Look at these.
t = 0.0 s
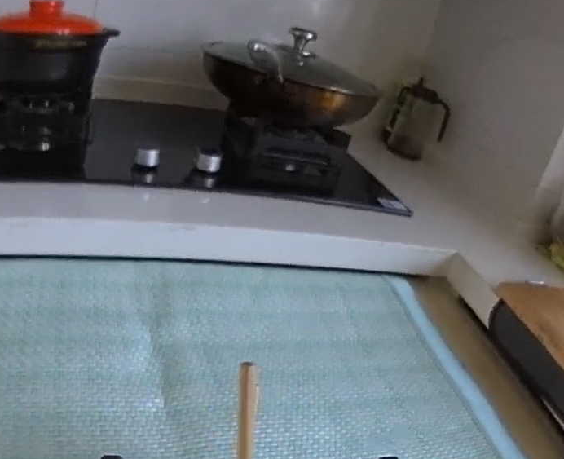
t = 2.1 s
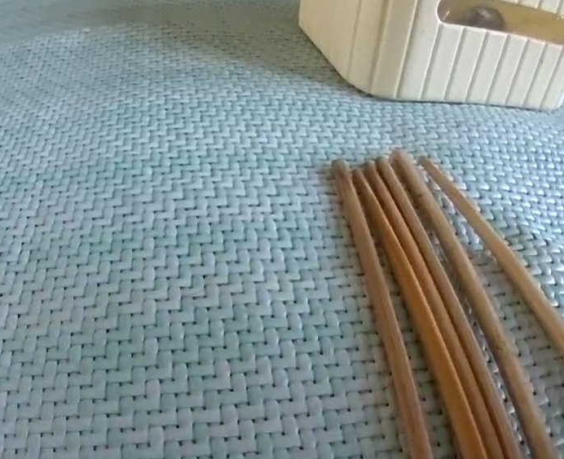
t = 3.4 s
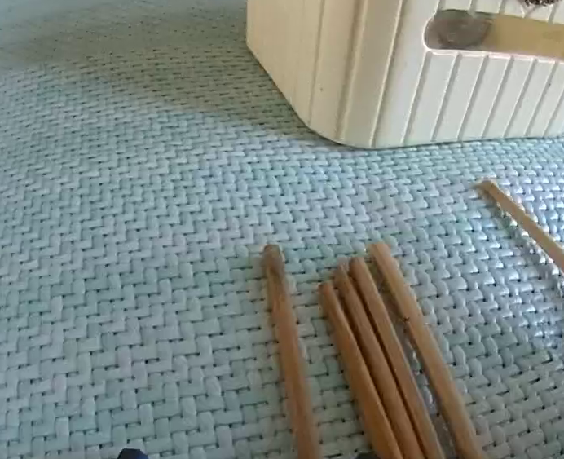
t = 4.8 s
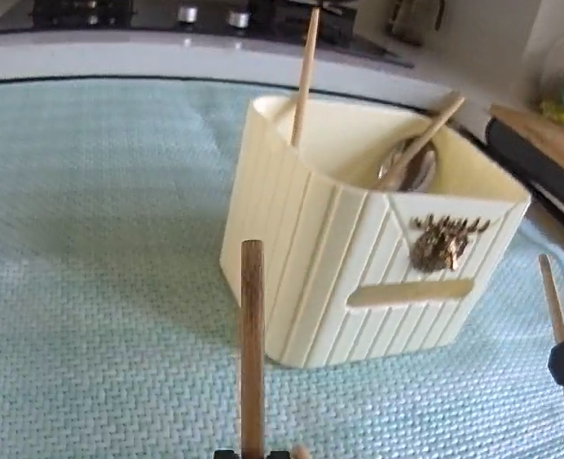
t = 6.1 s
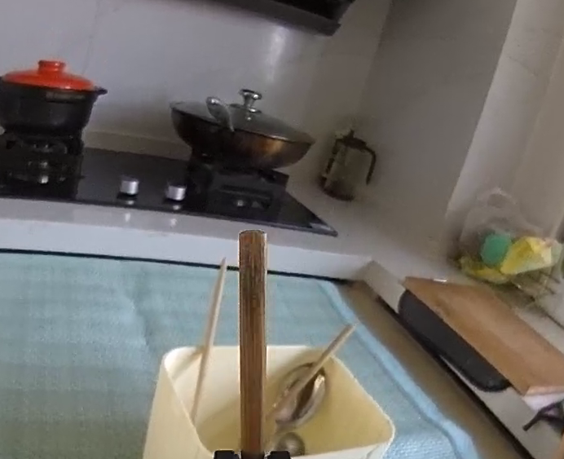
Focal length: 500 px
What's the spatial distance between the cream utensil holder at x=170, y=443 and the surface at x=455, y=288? Taking depth into account, the cream utensil holder at x=170, y=443 and the surface at x=455, y=288 are 70.5 centimetres apart.
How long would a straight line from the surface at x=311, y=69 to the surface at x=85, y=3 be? The distance from the surface at x=311, y=69 to the surface at x=85, y=3 is 64.2 centimetres.
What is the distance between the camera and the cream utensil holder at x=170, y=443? Looking through the camera, the cream utensil holder at x=170, y=443 is about 33.1 centimetres away.
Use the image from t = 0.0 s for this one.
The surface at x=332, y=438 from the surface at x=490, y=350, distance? The distance separating the surface at x=332, y=438 and the surface at x=490, y=350 is roughly 32.7 centimetres.
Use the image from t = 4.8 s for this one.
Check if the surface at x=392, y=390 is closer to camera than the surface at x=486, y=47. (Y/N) Y
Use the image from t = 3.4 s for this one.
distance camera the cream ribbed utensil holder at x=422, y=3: The z-distance from the camera to the cream ribbed utensil holder at x=422, y=3 is 16.5 centimetres.
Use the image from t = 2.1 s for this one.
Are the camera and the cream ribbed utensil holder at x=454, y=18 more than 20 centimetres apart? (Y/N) Y
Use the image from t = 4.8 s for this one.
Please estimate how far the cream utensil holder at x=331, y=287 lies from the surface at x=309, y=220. The 3D distance between the cream utensil holder at x=331, y=287 and the surface at x=309, y=220 comes to 3.9 centimetres.
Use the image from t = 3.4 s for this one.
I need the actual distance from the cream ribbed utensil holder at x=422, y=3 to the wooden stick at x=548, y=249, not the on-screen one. Measured in 3D, the distance from the cream ribbed utensil holder at x=422, y=3 to the wooden stick at x=548, y=249 is 10.4 centimetres.
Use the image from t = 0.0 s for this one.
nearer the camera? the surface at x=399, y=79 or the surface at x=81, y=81 Checking the surface at x=399, y=79 against the surface at x=81, y=81, the one with less depth is the surface at x=81, y=81.
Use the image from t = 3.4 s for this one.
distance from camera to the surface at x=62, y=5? The picture puts the surface at x=62, y=5 at a depth of 33.3 centimetres.
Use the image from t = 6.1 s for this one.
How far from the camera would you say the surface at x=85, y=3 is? Relative to the camera, the surface at x=85, y=3 sits at a depth of 110.7 centimetres.
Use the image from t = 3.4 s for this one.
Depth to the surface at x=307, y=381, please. As far as I can tell, the surface at x=307, y=381 is 13.7 centimetres from the camera.
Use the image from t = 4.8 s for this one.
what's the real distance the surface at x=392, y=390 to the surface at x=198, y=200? Straight-line distance, the surface at x=392, y=390 to the surface at x=198, y=200: 24.3 centimetres.
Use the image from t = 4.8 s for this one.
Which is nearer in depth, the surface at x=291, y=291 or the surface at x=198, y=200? Looking at the surface at x=291, y=291 and the surface at x=198, y=200, what sits nearer the lens is the surface at x=291, y=291.
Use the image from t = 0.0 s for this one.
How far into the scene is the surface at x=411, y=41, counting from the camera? Looking through the camera, the surface at x=411, y=41 is about 119.2 centimetres away.
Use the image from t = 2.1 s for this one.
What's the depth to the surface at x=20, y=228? In camera coordinates, the surface at x=20, y=228 has a depth of 17.7 centimetres.
